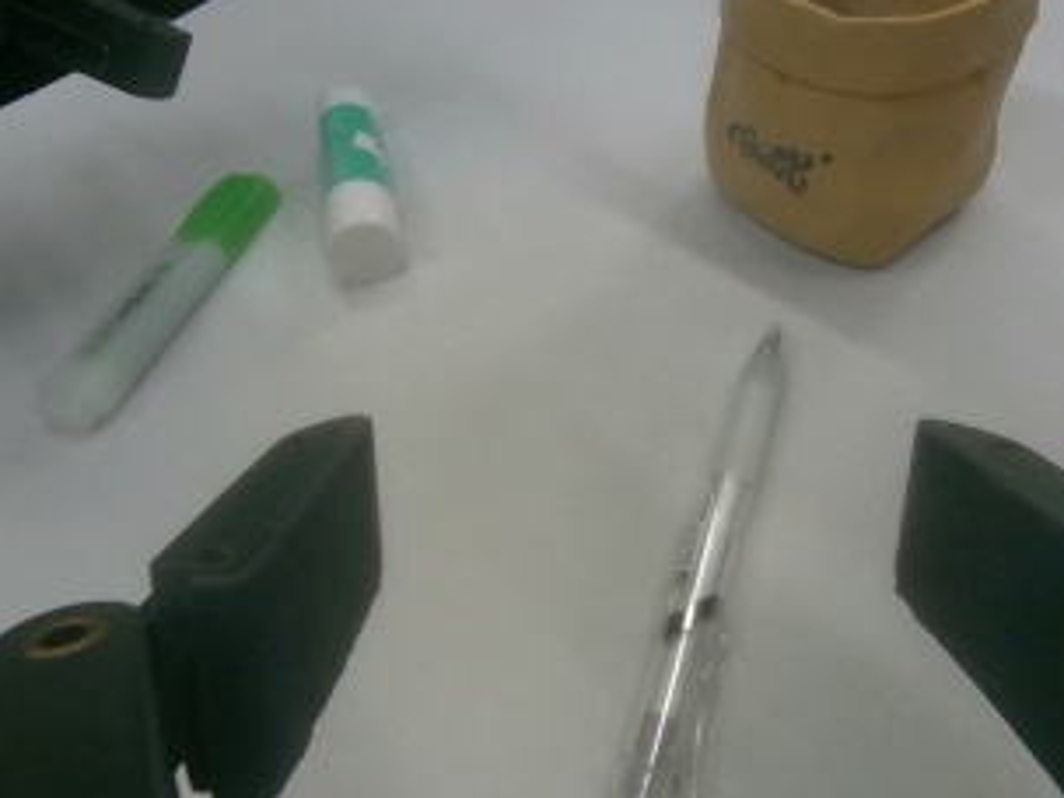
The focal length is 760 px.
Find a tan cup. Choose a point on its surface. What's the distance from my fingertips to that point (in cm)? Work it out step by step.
Where the fingertips would meet: at (629, 454), depth ≈ 11.2 cm
Tan cup: at (866, 113), depth ≈ 18.8 cm
Ahead = object depth - fingertip depth = 18.8 - 11.2 = 7.6 cm
Right of the fingertips ≈ 6.5 cm
Down from the fingertips ≈ -8.0 cm
Distance = √(ahead² + right² + down²) = √(7.6² + 6.5² + (-8.0)²) = 12.8 cm
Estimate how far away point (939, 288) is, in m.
0.218
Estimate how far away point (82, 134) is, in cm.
37.4
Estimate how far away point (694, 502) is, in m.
0.192
